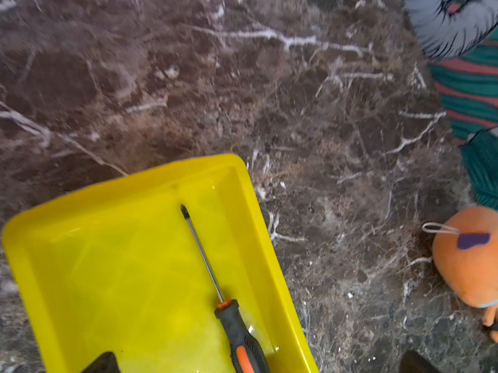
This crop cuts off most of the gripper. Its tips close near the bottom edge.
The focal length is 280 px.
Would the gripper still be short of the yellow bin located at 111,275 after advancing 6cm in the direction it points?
yep
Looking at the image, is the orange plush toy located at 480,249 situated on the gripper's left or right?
Right, I think.
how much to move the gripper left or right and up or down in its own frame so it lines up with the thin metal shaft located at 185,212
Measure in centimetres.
It's 7.1cm left and 4.7cm down.
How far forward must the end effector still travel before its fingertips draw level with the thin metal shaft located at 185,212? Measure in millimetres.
196mm along the approach axis.
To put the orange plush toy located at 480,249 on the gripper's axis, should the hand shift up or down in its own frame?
Shift down.
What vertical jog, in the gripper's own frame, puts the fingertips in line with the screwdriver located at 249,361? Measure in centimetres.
It's 14.8cm down.
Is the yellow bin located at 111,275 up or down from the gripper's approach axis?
Go down.
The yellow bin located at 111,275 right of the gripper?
nope
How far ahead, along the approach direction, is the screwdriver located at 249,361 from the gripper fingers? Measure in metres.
Something like 0.111m.
